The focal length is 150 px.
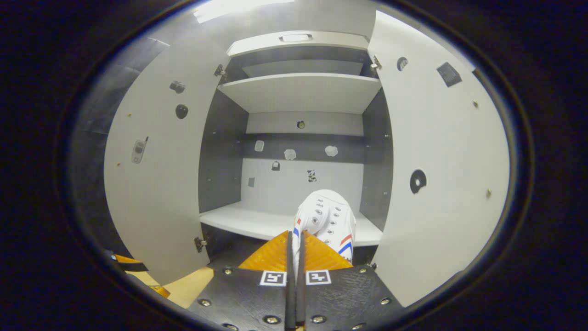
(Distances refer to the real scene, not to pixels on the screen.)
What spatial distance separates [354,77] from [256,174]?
555 millimetres

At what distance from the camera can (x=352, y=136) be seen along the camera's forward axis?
562mm

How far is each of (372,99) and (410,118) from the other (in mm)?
281

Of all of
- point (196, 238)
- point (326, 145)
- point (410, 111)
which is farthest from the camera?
point (326, 145)

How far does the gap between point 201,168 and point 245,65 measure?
18.96 inches

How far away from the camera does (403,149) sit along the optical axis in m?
0.221

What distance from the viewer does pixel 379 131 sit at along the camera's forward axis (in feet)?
1.193

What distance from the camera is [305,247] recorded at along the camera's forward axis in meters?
0.106

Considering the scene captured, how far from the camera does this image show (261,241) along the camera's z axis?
54.3 centimetres

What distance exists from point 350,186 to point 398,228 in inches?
14.14

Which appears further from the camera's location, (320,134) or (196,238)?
(320,134)

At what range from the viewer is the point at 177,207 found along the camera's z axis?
25.6 centimetres

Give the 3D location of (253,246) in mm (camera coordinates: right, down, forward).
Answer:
(-163, 350, 491)

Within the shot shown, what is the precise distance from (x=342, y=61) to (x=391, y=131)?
1.201ft

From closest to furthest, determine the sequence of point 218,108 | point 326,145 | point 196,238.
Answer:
1. point 196,238
2. point 218,108
3. point 326,145

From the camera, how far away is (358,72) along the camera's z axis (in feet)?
1.424

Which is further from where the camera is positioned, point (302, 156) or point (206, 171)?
point (302, 156)

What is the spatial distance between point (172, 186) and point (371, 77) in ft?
2.097

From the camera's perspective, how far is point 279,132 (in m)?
0.613

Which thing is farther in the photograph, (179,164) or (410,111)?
(179,164)

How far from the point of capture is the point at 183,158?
27.8 centimetres

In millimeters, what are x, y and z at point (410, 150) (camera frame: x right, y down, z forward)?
(200, -36, 193)

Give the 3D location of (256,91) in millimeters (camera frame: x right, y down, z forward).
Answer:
(-132, -300, 429)
